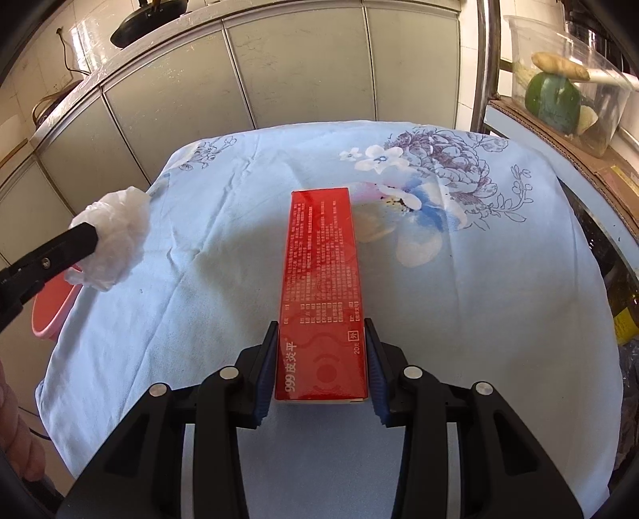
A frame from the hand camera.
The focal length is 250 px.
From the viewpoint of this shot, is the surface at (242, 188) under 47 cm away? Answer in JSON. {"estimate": true}
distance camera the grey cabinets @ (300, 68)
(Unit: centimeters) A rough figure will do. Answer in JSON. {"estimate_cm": 53}
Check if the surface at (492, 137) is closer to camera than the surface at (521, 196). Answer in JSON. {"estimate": false}
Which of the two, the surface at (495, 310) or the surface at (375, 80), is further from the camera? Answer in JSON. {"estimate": "surface at (375, 80)"}
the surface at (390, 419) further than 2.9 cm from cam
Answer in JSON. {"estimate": true}
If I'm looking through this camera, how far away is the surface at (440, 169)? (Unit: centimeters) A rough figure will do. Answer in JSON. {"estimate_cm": 20}
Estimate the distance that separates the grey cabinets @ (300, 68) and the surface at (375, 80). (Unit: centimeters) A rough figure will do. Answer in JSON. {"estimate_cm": 24}
